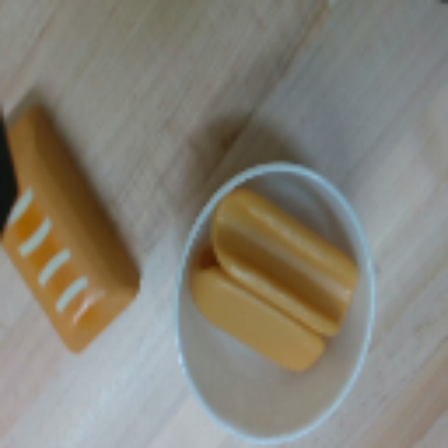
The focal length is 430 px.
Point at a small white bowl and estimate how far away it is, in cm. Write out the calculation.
Location: (257, 400)
Opposite edges: (176, 304), (372, 304)
Span in pixels = 372 - 176 = 196 px
Physical span ≈ 10.7 cm
Depth = focal length · physical span / span in pixels = 430 · 10.7 / 196 = 23.5 cm
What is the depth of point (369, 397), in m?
0.301
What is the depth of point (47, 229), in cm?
23.9
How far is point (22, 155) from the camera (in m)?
0.235
